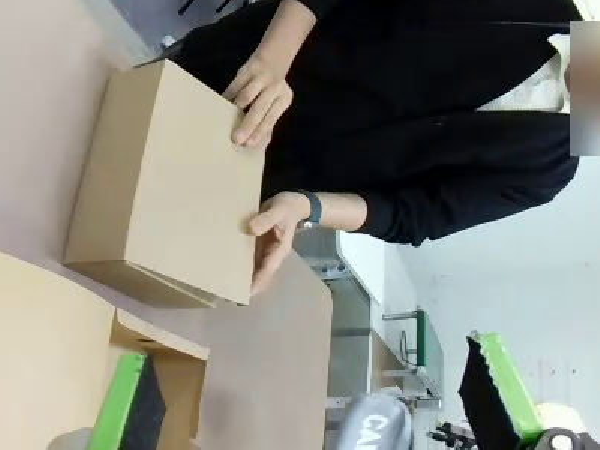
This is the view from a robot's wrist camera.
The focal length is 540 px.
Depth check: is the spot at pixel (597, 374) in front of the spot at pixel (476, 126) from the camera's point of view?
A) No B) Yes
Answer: A)
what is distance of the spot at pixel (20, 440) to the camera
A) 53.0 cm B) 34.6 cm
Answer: B)
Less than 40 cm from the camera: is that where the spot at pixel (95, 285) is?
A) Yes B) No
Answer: B)
